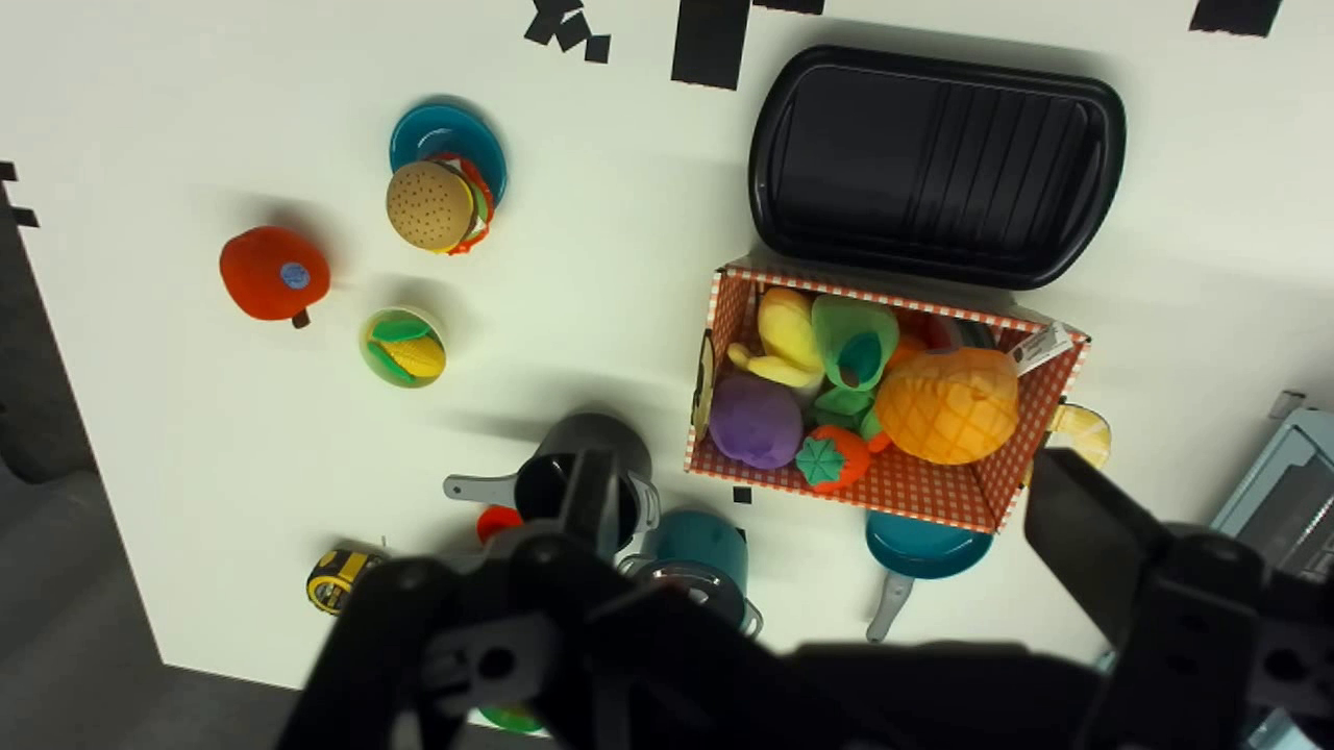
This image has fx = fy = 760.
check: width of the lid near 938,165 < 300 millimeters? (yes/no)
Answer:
Yes
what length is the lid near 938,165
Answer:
Approximately 248 millimeters
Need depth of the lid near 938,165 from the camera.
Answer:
Approximately 553 millimeters
